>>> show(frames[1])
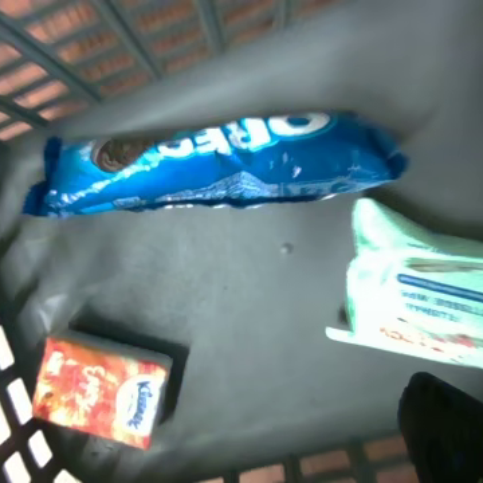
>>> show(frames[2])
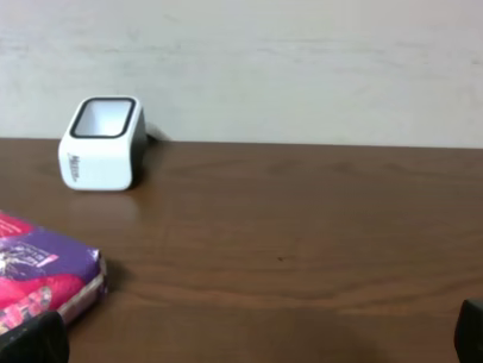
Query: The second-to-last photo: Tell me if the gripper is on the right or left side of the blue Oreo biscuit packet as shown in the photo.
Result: Left.
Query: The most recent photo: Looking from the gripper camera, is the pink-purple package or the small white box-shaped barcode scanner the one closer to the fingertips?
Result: The pink-purple package.
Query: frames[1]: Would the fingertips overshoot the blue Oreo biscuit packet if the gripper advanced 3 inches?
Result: Nope.
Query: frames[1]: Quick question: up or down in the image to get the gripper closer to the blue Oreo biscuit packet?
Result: Up.
